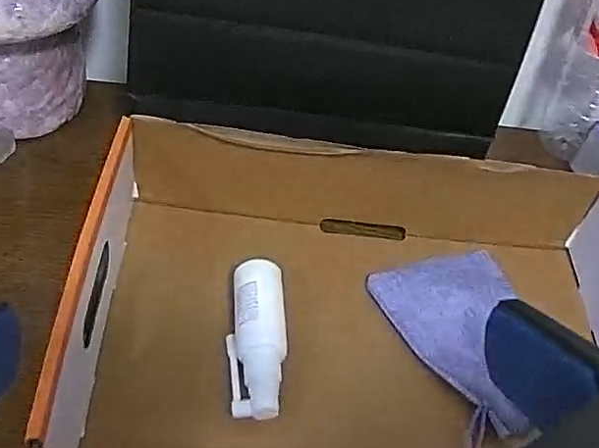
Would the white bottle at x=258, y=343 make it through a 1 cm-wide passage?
no
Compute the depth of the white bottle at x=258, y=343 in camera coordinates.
roughly 15.3 in
